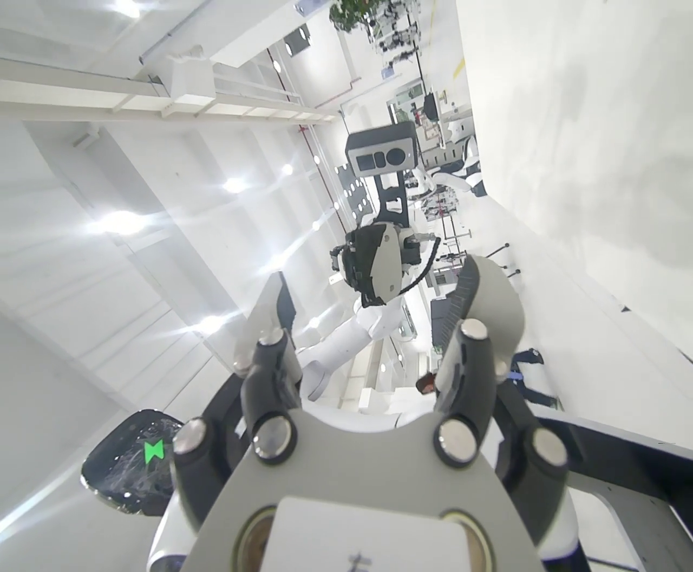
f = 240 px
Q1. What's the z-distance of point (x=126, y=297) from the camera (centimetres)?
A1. Approx. 395.6 cm.

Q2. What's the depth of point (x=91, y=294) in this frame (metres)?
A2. Approx. 3.647 m.

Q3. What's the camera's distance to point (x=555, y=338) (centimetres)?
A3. Approx. 229.5 cm.

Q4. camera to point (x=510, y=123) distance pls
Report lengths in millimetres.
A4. Approx. 332 mm.

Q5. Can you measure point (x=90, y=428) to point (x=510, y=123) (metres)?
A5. Approx. 5.755 m.

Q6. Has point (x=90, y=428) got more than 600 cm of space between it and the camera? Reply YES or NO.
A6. NO.

